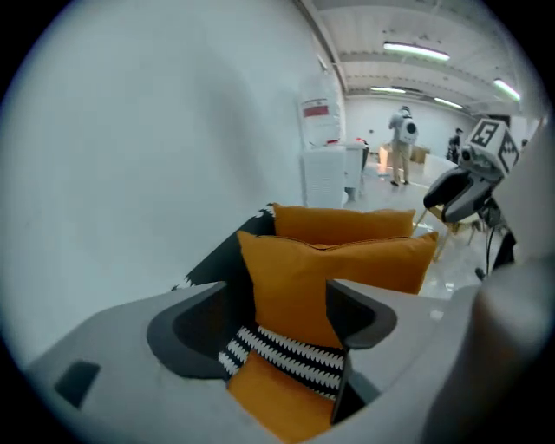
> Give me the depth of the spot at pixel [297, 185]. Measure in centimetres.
91.8 centimeters.
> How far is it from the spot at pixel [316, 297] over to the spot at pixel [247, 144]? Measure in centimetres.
57.4 centimeters.
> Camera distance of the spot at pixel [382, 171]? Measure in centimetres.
303.5 centimeters.
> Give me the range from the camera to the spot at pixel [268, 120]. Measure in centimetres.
56.0 centimeters.
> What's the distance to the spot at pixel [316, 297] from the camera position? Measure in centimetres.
26.5 centimeters.
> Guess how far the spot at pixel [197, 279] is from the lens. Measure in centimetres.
34.3 centimeters.
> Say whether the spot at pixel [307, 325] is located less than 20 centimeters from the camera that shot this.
No.
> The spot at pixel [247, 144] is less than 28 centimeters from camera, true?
No.
